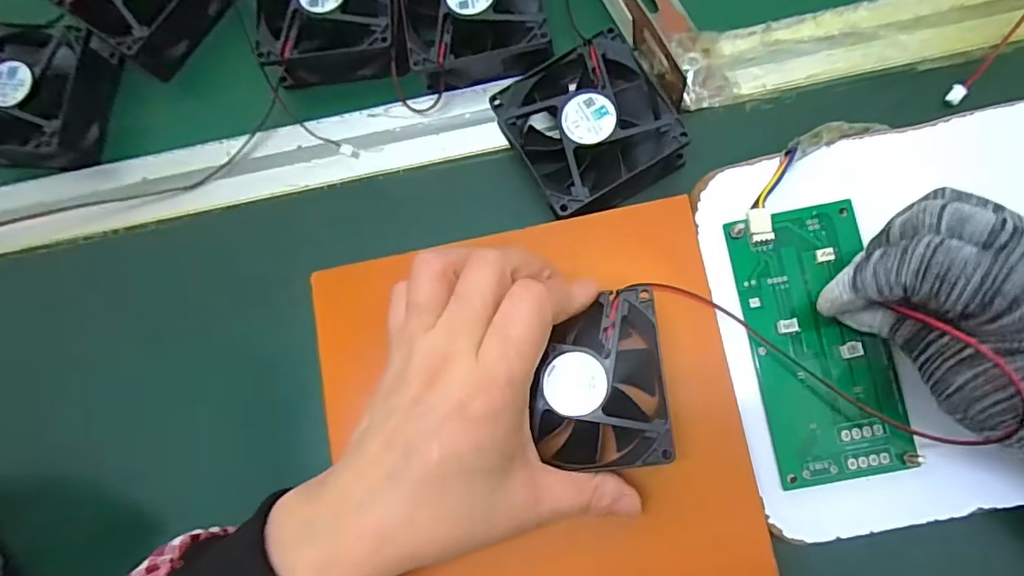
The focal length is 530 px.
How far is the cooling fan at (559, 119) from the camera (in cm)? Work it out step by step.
Edge pixels: (528, 170), (661, 91)
Actual size ~ 8.4 cm
Size in pixels = sqrt((661 - 528)**2 + (170 - 91)**2) = 155 px
Distance from the camera = focal length * actual size / size in pixels = 530 * 8.4 / 155 = 28.7 cm
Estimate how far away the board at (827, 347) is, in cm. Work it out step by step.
Edge pixels: (790, 210), (852, 478)
Actual size ~ 13.5 cm
Size in pixels = sqrt((852 - 790)**2 + (478 - 210)**2) = 275 px
Distance from the camera = focal length * actual size / size in pixels = 530 * 13.5 / 275 = 26.0 cm
